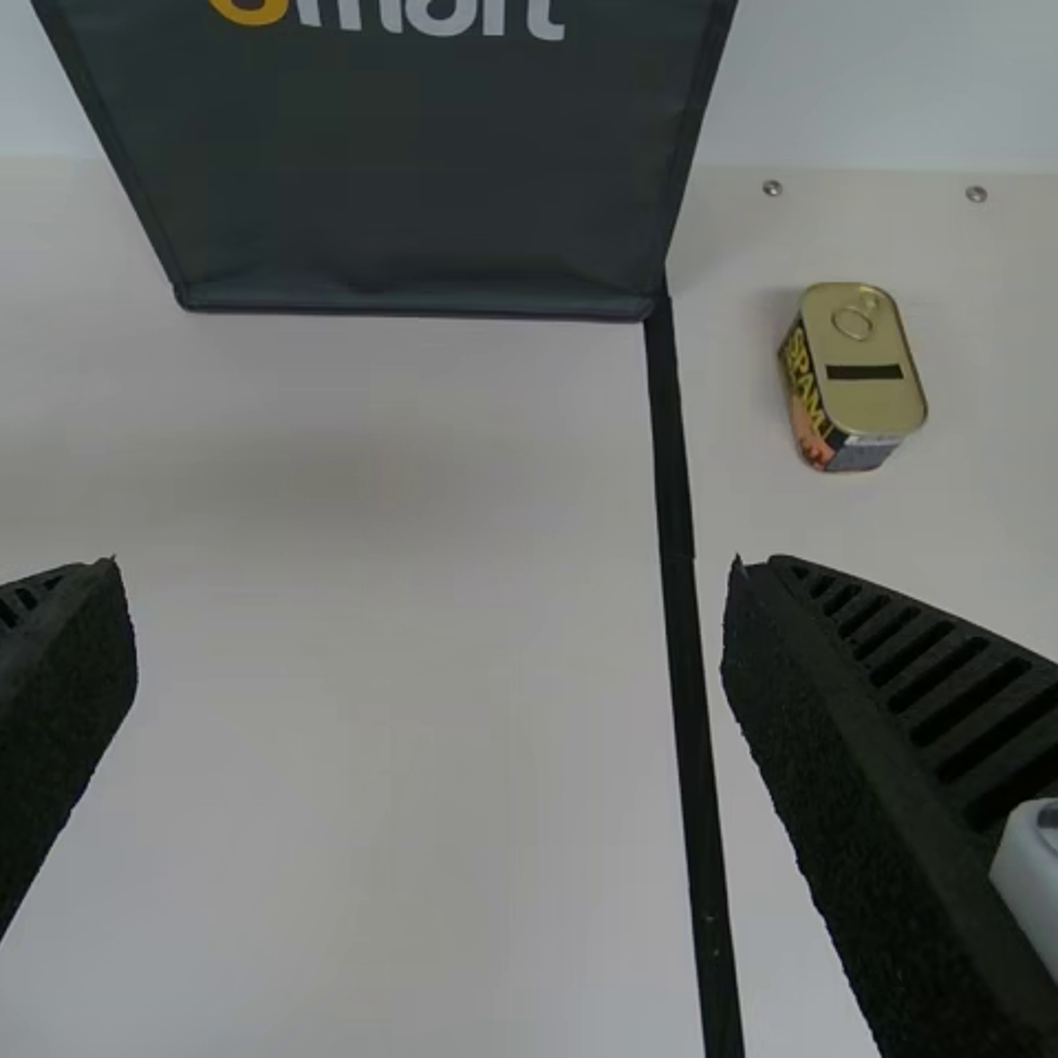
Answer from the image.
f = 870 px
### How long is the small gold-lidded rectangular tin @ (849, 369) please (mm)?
107

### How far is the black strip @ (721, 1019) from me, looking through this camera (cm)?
37.5

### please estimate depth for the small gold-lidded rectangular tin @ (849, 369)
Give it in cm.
46.6

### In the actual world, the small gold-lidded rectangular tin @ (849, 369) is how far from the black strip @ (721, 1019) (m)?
0.327

